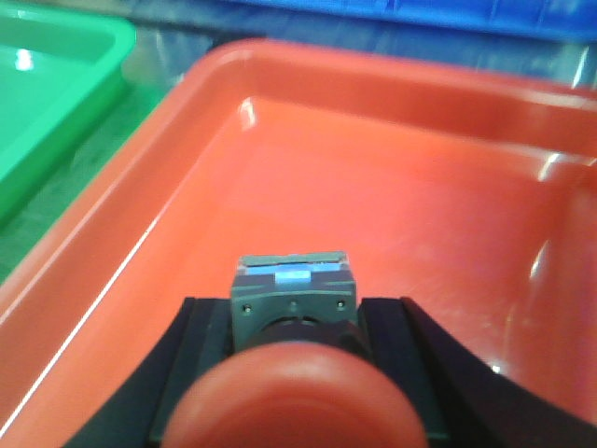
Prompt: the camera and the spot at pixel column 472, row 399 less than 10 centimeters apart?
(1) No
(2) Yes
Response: (2)

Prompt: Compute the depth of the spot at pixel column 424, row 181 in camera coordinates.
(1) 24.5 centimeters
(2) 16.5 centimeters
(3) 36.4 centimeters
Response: (1)

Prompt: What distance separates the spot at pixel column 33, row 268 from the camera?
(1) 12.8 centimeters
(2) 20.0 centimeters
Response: (2)

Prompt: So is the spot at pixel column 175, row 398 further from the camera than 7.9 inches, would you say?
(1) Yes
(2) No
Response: (2)

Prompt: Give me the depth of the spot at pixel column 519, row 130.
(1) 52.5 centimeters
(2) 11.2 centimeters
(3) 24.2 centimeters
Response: (3)

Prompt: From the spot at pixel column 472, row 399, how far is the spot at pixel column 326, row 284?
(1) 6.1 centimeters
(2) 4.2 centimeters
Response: (2)

